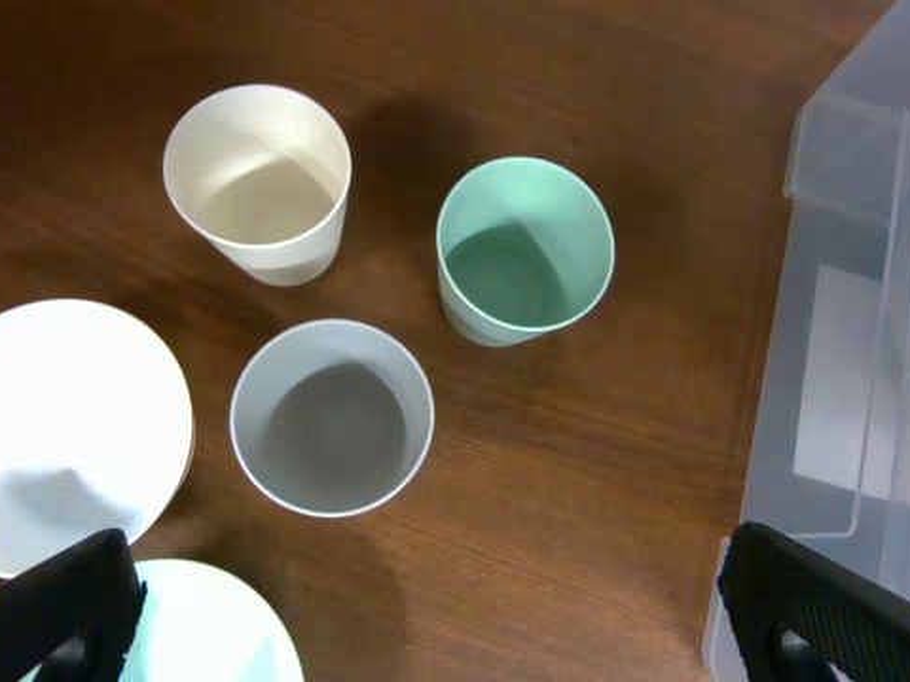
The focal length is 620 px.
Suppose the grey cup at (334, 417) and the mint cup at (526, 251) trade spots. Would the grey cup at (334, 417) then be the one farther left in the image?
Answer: No.
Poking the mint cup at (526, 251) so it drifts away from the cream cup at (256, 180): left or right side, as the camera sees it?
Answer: Left.
